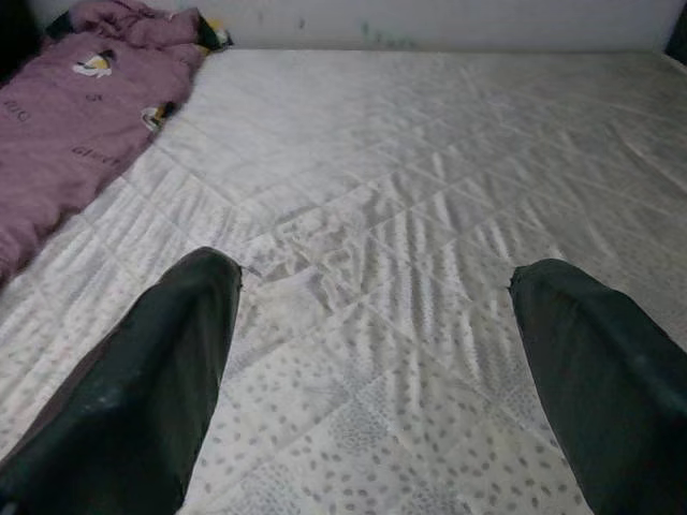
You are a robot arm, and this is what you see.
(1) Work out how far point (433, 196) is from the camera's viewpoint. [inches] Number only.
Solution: 27.8
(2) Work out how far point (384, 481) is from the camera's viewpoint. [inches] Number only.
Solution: 14.9
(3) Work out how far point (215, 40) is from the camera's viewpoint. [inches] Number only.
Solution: 48.6
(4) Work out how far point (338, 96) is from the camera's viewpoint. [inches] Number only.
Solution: 40.0
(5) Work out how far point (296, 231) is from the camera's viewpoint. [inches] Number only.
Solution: 25.2
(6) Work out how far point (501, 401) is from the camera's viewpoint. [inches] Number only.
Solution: 17.1
